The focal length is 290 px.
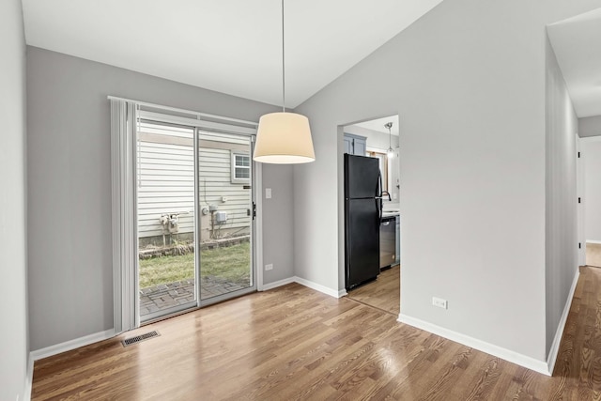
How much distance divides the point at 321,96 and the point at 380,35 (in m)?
1.05

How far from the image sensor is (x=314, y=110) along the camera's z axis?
3.91 m

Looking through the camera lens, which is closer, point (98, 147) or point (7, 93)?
point (7, 93)

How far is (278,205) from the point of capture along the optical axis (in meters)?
4.11

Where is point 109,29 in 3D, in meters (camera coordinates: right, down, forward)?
(-1.53, -1.36, 2.35)

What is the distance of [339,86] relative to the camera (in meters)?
3.58

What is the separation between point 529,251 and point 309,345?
1.91 m

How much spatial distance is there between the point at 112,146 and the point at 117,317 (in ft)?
5.23

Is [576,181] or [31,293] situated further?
[576,181]

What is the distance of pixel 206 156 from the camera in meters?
3.45

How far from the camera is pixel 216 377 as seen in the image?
2.15 metres

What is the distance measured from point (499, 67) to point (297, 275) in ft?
11.0

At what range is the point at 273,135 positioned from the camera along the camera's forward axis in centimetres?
188

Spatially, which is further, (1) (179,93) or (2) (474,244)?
(1) (179,93)

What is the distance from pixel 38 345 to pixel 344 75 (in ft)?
12.9

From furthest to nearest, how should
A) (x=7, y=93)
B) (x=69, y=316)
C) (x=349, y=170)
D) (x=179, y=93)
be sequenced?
(x=349, y=170), (x=179, y=93), (x=69, y=316), (x=7, y=93)

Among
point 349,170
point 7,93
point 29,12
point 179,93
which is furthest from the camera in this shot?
point 349,170

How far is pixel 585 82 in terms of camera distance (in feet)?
10.3

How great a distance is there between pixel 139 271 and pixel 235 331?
3.74ft

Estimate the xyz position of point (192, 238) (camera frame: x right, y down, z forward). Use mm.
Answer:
(-1247, 436, 3420)

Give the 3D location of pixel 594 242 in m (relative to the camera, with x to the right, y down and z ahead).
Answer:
(6.63, 0.95, 6.64)

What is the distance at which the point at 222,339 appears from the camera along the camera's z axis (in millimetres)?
2695

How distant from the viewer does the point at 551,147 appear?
235cm
